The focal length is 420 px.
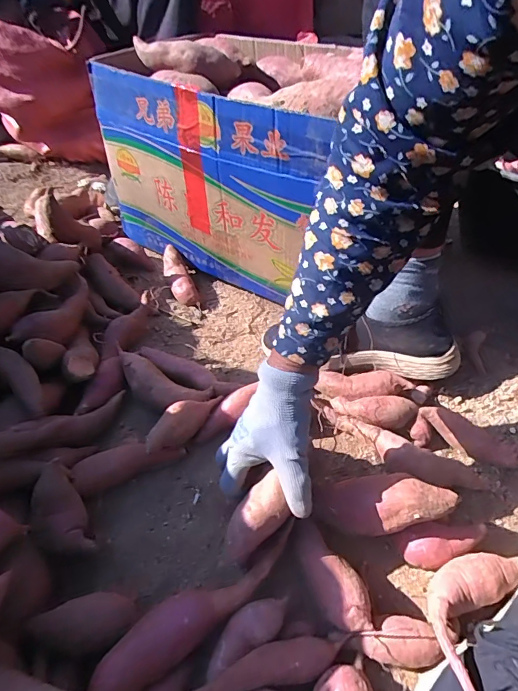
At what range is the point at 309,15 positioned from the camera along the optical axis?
186.2cm

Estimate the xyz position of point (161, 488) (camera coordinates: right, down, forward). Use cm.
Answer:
(-10.3, 15.2, 44.8)

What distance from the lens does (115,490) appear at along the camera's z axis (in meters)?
0.439

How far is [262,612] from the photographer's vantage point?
347mm

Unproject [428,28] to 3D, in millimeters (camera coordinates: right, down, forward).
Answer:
(81, -152, 202)

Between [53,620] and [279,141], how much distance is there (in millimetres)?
506

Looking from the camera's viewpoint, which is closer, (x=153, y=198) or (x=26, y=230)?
(x=26, y=230)

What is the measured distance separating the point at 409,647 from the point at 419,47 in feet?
1.351

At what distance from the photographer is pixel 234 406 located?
485 millimetres

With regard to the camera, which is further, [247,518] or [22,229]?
[22,229]

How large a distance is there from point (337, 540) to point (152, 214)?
566 mm

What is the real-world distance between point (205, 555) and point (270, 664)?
11.0 centimetres

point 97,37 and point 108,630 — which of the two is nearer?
point 108,630

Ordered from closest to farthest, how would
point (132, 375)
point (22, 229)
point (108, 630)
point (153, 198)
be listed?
point (108, 630)
point (132, 375)
point (22, 229)
point (153, 198)

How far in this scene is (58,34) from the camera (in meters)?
0.949

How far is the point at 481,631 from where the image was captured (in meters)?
0.332

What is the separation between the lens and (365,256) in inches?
11.88

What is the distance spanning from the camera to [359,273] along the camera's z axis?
0.308m

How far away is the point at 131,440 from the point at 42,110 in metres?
0.905

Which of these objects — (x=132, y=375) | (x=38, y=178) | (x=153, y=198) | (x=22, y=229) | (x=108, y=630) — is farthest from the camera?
(x=38, y=178)

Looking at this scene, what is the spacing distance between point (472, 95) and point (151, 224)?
0.598 metres

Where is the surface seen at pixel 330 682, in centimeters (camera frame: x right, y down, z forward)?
(5.4, 25.2, 31.4)

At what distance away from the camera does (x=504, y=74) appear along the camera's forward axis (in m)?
0.196
